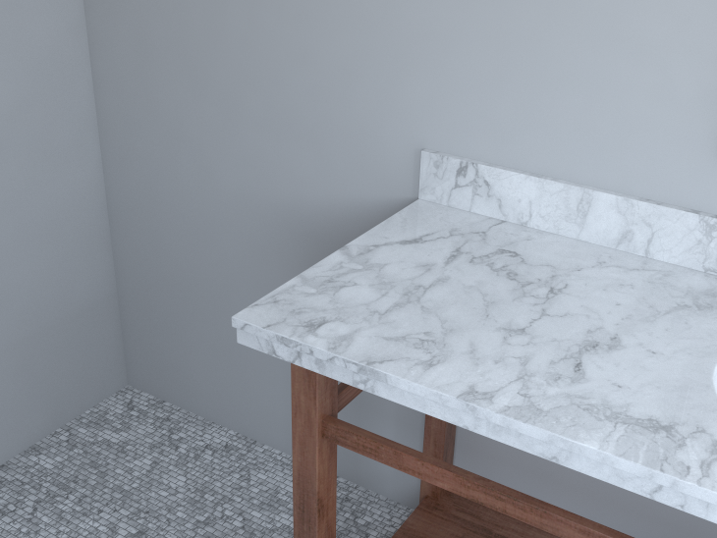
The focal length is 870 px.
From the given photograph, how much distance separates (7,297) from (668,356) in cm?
168

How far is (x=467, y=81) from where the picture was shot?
173cm

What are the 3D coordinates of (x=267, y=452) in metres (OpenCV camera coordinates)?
(-0.26, 0.52, 2.48)

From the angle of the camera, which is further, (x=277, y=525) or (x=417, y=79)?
(x=277, y=525)

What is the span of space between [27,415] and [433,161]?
1388 mm

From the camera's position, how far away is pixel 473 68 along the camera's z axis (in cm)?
171

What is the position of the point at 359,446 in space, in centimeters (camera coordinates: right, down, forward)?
(0, 29, 143)

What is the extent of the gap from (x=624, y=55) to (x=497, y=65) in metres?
0.25

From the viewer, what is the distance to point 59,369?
2.50 m

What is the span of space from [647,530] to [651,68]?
1.01 m

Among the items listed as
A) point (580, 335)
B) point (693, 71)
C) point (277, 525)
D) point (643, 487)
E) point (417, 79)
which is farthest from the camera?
point (277, 525)

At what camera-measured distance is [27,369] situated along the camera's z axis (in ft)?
7.89

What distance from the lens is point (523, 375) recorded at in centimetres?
127

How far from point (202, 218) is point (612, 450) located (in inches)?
56.5

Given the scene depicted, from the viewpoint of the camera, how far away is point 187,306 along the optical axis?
2466 millimetres

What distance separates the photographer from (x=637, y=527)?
1.91 metres

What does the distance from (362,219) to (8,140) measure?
2.94 feet

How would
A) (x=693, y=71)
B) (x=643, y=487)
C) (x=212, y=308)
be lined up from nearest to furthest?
(x=643, y=487) < (x=693, y=71) < (x=212, y=308)

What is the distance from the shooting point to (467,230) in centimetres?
174

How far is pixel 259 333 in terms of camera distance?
4.56 ft

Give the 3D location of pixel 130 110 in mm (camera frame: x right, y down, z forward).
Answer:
(-592, -412, 2293)

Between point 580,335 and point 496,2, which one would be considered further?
point 496,2

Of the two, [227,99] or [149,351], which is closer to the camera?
[227,99]
